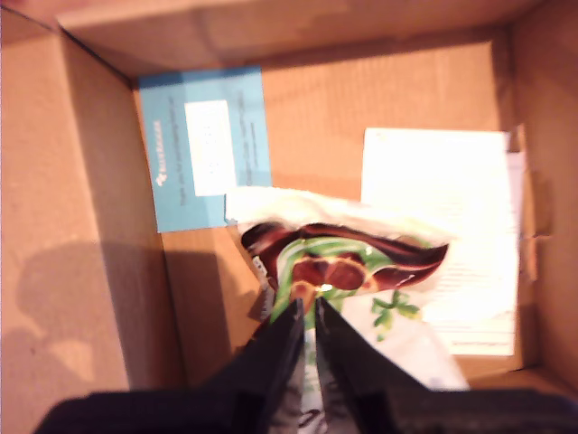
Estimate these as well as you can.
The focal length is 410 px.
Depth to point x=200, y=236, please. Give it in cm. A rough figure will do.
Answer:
About 22 cm
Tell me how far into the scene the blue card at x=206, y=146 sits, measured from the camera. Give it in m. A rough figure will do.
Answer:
About 0.22 m
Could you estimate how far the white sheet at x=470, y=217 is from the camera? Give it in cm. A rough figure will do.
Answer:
About 23 cm
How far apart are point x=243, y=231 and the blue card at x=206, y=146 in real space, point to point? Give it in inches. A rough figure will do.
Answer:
About 2 in
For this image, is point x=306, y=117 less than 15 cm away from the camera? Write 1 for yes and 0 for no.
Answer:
0
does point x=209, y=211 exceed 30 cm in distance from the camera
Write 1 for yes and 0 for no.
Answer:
0
